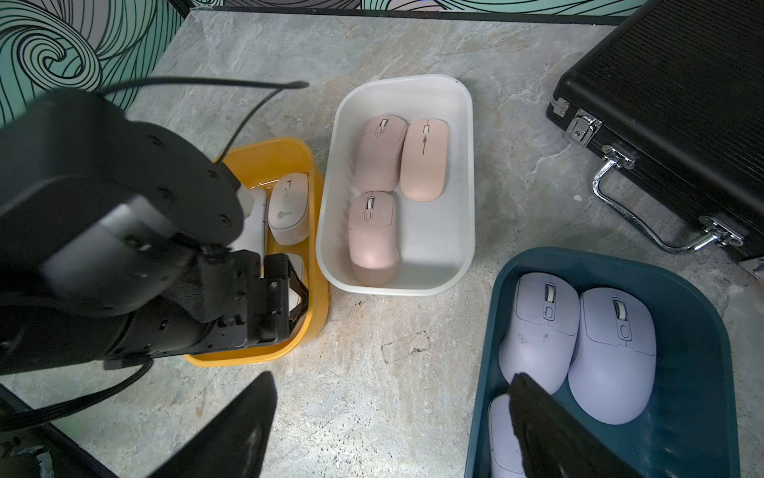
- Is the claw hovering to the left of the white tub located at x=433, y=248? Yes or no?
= Yes.
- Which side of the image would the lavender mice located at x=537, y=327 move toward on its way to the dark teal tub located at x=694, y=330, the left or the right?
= right
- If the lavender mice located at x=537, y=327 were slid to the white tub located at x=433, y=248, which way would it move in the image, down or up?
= up
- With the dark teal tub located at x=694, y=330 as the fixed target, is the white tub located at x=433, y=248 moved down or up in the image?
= down
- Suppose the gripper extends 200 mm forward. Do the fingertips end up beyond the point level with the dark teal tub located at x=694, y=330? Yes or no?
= Yes.
